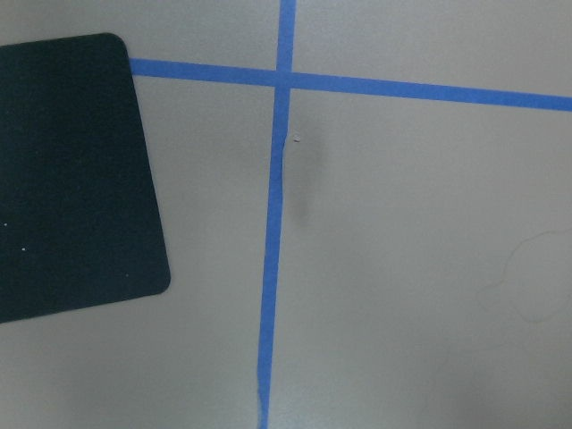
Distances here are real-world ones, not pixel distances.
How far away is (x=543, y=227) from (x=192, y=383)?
27.6cm

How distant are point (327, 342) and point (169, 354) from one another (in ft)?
0.357

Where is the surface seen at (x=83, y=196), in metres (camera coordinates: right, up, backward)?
(-0.125, 0.010, -0.255)

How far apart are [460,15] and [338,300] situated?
8.22 inches

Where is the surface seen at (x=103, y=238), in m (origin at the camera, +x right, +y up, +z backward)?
(-0.115, -0.016, -0.260)

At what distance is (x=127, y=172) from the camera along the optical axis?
0.842 feet

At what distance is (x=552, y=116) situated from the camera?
29.2 centimetres

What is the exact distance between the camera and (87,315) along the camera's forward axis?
266mm

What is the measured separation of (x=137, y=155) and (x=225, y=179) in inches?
2.21

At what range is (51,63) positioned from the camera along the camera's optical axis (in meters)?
0.243

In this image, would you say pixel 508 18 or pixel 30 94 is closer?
pixel 30 94

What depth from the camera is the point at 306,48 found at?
0.263 meters

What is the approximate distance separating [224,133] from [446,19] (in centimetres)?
16.5

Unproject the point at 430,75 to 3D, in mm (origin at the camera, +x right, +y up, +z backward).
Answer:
(96, 92, -276)

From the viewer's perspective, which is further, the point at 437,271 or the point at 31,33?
the point at 437,271

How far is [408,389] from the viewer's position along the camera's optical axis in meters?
0.305

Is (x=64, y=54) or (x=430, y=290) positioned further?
(x=430, y=290)

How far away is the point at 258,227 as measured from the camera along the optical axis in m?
0.274

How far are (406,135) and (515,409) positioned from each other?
0.763 feet

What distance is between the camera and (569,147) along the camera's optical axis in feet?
0.975

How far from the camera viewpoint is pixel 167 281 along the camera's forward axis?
269 mm
